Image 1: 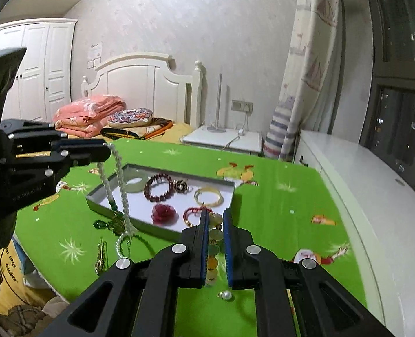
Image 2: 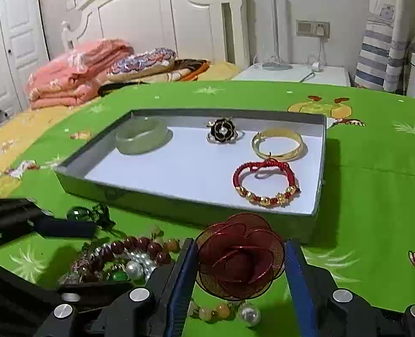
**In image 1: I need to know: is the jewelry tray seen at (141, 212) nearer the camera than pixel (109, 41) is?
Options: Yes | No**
Yes

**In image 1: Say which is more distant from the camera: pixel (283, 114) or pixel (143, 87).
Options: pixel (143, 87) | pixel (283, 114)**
pixel (143, 87)

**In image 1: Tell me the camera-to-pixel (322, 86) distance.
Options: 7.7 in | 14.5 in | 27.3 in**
27.3 in

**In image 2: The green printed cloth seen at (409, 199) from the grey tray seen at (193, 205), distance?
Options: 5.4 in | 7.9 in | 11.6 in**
7.9 in

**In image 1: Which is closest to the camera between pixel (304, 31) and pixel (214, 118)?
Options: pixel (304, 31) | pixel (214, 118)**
pixel (304, 31)

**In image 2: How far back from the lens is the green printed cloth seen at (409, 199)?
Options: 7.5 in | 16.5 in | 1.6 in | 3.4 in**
7.5 in

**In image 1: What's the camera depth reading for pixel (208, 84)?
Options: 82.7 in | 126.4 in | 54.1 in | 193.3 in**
54.1 in

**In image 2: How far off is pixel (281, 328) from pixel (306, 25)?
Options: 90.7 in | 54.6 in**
54.6 in

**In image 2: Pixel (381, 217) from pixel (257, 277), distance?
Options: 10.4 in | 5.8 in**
5.8 in

